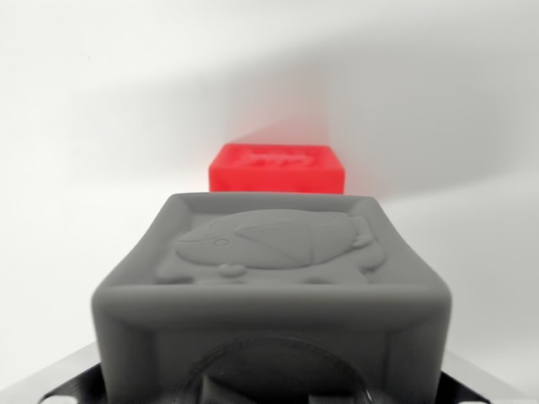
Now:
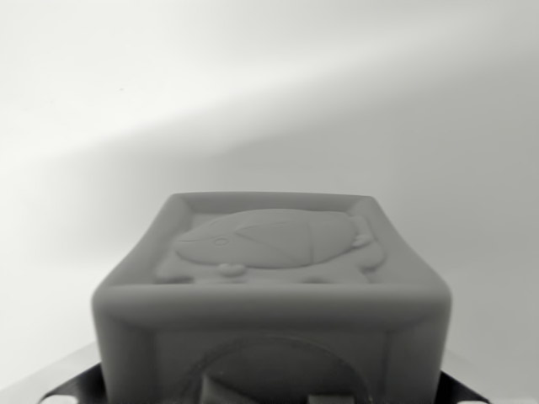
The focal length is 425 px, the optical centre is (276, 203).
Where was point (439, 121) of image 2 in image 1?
out of view
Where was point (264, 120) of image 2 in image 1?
out of view
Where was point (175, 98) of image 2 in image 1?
out of view
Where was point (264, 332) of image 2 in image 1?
moved
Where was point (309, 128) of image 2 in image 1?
out of view
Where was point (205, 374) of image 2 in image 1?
moved
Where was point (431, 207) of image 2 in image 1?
out of view
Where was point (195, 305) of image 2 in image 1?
moved
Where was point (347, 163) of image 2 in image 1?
out of view
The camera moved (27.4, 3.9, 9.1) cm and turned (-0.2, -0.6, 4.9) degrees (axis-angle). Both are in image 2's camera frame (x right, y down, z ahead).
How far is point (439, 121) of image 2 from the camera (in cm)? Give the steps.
In image 1: out of view, so can't triangulate
Depth by eye: about 14.0 cm
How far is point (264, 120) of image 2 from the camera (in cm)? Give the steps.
In image 1: out of view, so can't triangulate
Depth by eye: about 14.0 cm
